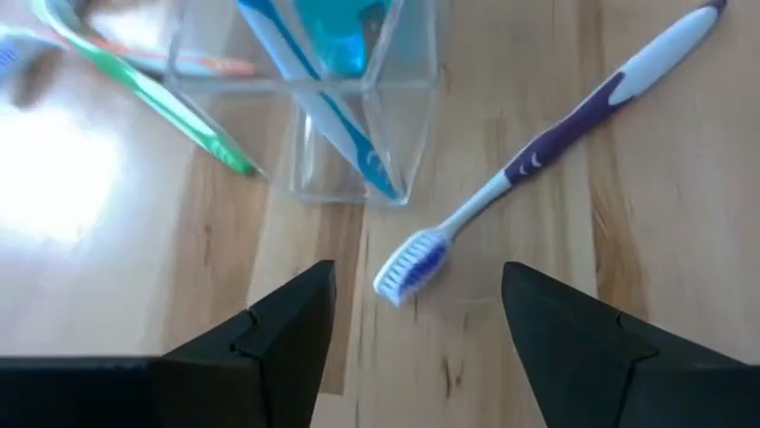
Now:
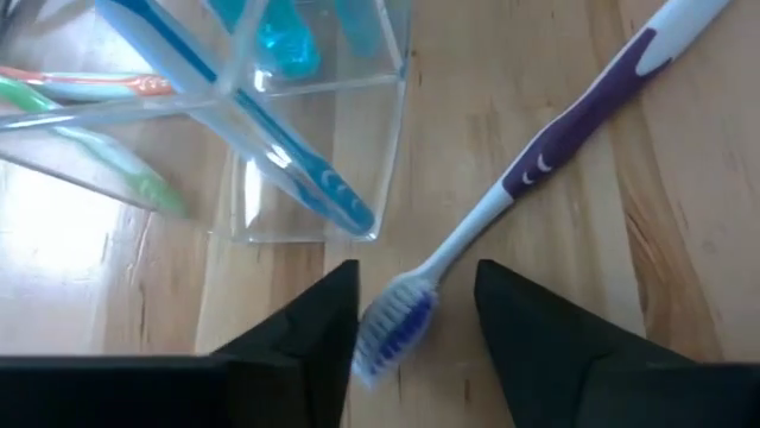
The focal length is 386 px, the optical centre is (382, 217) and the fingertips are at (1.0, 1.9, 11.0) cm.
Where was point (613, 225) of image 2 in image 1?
[581, 210]
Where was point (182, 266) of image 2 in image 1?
[243, 215]
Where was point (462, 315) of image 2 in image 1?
[469, 263]
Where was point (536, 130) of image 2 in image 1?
[532, 136]
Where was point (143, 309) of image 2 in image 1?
[207, 248]
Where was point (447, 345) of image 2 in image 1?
[453, 284]
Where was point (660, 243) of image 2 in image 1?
[612, 223]
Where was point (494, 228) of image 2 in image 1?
[496, 204]
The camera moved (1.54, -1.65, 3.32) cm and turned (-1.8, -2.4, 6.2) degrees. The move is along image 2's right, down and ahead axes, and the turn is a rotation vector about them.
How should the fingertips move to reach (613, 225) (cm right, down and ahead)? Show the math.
Match in image 1: (581, 210)
Lens distortion: small
Without the rotation = (581, 210) rotated by (1.8, 2.4, -6.2) degrees = (600, 175)
Parallax in y = 175 - 225 = -50 px
Pixels from centre = 175 - 217 = -42 px
Depth = (focal length × move down - pixels from centre × move ahead) / parallax = (386 × (-1.65) - (-42) × 3.32) / (-50) = (-636.9 - (-139.44)) / (-50) = -497.46 / (-50) = 9.9 cm
Right of the camera = (x - centre x) × depth / focal length = (613 - 382) × 9.9 / 386 = 5.9 cm
Down from the camera = (y - centre y) × depth / focal length = (225 - 217) × 9.9 / 386 = 0.2 cm
From the fingertips = (right, down, depth) - fingertips = (5.9, 0.2, 9.9) - (1.0, 1.9, 11.0) = (4.9, -1.7, -1.1) cm
Between the fingers? no
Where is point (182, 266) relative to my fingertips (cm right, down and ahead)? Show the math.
Match in image 1: (243, 215)
Lens distortion: small
Without the rotation = (243, 215) rotated by (1.8, 2.4, -6.2) degrees = (261, 217)
Parallax in x = 261 - 182 = 79 px
Pixels from centre = 261 - 382 = -121 px
Depth = (focal length × move right - pixels from centre × move ahead) / parallax = (386 × 1.54 - (-121) × 3.32) / 79 = (594.44 - (-401.72)) / 79 = 996.16 / 79 = 12.6 cm
Right of the camera = (x - centre x) × depth / focal length = (182 - 382) × 12.6 / 386 = -6.5 cm
Down from the camera = (y - centre y) × depth / focal length = (266 - 217) × 12.6 / 386 = 1.6 cm
From the fingertips = (right, down, depth) - fingertips = (-6.5, 1.6, 12.6) - (1.0, 1.9, 11.0) = (-7.5, -0.3, 1.6) cm
Between the fingers? no
